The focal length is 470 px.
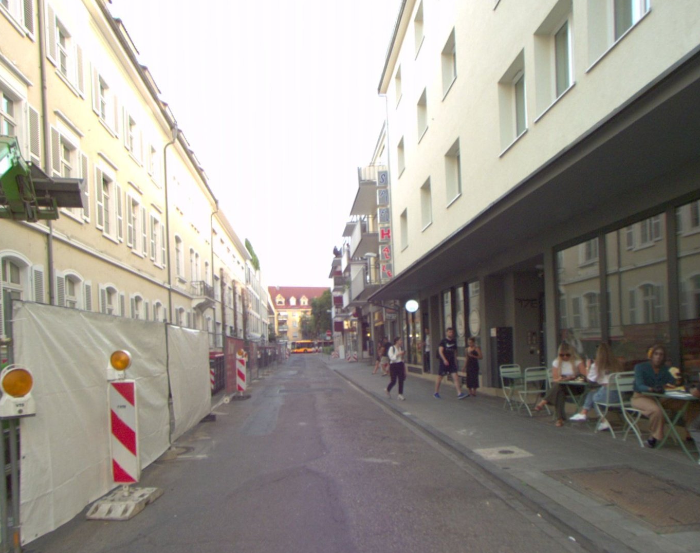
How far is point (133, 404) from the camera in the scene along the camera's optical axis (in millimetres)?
4622

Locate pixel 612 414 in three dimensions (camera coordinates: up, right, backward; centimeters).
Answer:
(-191, 356, -657)

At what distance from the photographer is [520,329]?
12.0 metres

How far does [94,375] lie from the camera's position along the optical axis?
4166 millimetres

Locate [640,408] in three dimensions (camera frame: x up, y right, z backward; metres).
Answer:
(-1.67, 3.58, -6.03)

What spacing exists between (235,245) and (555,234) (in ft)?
145

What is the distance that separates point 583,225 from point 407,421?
4728 mm

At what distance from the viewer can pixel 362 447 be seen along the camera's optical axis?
24.0 feet

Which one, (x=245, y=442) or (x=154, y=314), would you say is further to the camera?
(x=154, y=314)

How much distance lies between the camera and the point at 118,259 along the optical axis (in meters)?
17.2

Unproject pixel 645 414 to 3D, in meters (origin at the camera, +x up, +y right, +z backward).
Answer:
(-1.70, 3.55, -5.87)

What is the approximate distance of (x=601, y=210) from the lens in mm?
7990

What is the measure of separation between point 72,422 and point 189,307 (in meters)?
24.9

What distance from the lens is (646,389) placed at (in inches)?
233

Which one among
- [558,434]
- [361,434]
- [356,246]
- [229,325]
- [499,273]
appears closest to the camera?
[558,434]

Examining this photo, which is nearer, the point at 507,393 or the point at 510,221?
the point at 510,221

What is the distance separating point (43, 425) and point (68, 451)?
0.48m

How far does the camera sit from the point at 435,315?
17.6 meters

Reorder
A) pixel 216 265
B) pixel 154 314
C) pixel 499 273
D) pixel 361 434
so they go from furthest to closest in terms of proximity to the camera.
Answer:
pixel 216 265, pixel 154 314, pixel 499 273, pixel 361 434

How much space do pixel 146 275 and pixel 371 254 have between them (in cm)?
1455

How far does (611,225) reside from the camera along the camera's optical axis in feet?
25.4

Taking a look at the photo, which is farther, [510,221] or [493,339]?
[493,339]

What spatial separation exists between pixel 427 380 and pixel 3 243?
14.3 metres
